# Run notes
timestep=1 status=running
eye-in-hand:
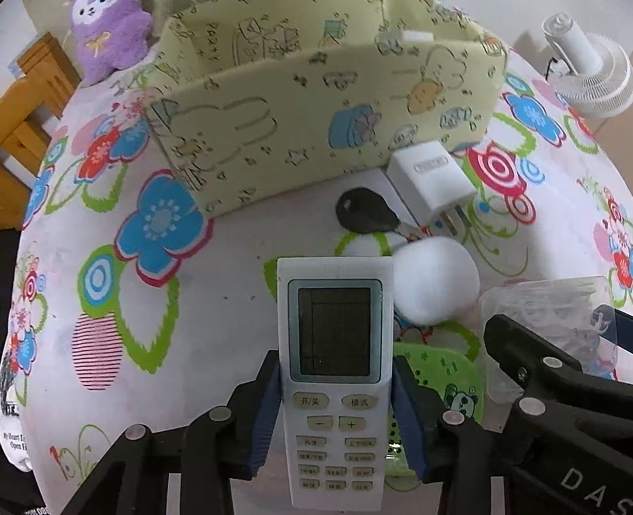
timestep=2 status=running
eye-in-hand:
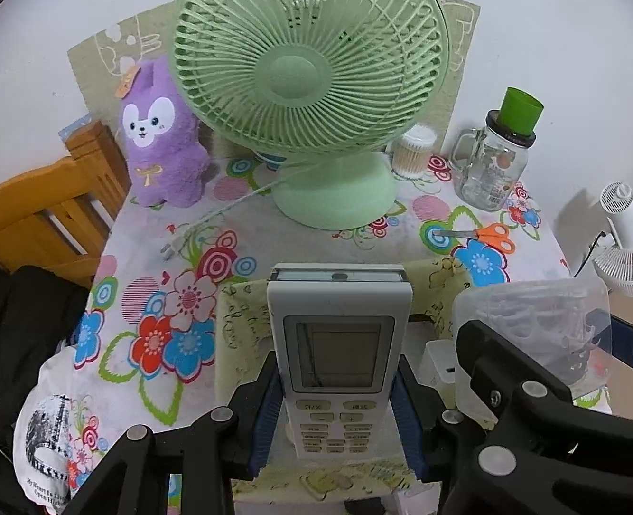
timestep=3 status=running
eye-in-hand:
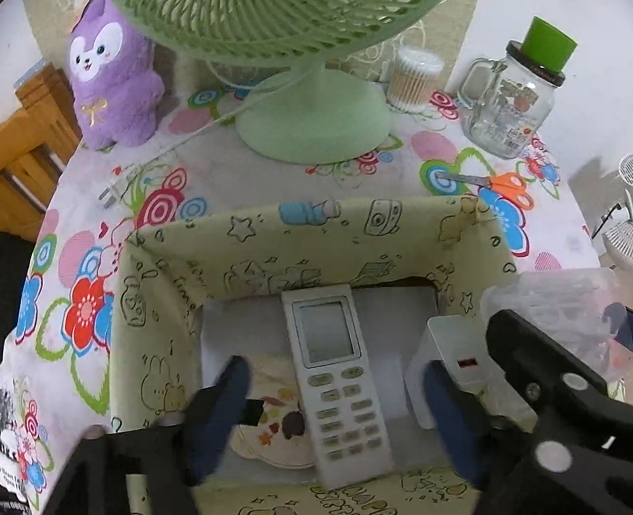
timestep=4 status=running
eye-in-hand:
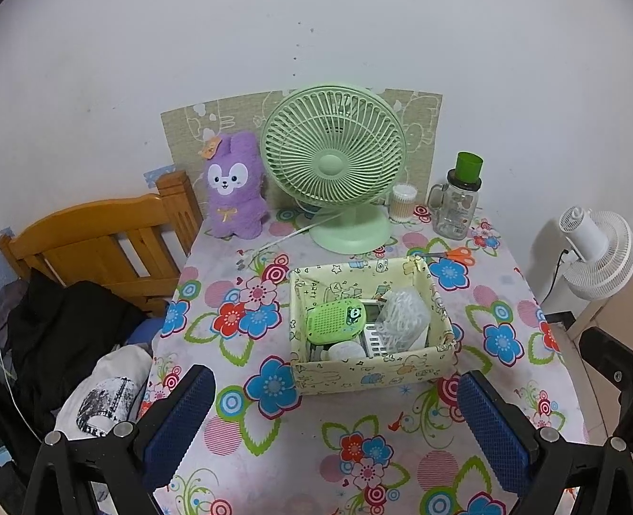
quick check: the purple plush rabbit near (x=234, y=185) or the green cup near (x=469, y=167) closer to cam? The green cup
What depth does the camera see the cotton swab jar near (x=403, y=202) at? 606 millimeters
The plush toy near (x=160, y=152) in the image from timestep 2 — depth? 329 millimeters
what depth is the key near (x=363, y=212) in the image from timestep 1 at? 178 millimeters
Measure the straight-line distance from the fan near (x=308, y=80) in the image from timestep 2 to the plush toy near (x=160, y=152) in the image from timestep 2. 256 millimeters
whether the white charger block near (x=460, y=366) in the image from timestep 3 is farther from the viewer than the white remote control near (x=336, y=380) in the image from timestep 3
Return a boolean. False
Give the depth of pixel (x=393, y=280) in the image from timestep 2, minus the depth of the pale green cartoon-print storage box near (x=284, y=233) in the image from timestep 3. -48 millimeters
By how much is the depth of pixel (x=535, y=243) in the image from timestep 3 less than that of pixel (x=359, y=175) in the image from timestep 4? 165 millimeters
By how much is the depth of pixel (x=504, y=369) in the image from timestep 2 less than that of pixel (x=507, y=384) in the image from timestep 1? 44 millimeters
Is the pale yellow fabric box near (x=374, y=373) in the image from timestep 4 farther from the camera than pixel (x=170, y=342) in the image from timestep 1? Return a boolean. True
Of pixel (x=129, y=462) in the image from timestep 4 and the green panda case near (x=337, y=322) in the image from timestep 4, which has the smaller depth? Pixel (x=129, y=462) in the image from timestep 4
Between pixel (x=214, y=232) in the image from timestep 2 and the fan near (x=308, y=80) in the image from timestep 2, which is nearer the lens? The fan near (x=308, y=80) in the image from timestep 2
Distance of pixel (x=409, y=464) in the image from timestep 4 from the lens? 286 millimeters
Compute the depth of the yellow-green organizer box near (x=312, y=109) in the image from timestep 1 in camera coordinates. 127 millimeters
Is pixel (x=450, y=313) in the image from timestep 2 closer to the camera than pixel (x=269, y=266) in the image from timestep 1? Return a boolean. False
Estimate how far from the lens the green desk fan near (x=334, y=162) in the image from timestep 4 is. 395 millimeters
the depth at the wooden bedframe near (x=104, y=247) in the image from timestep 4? 712 millimeters
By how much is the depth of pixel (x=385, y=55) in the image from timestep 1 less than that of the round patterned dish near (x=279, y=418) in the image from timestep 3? 53 millimeters
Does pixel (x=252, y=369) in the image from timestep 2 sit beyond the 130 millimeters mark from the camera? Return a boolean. True
